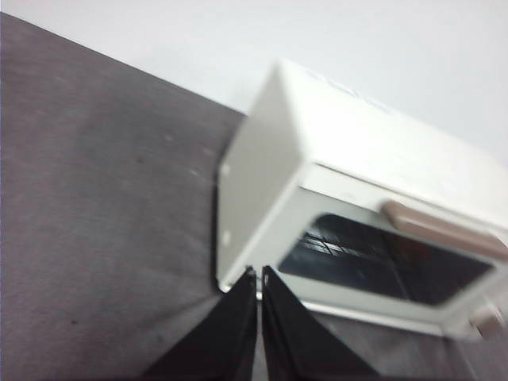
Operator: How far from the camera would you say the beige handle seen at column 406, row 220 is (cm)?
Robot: 27.6
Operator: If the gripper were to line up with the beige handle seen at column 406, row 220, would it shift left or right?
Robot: right
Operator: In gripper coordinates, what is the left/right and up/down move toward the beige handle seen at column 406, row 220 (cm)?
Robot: right by 11.2; down by 4.6
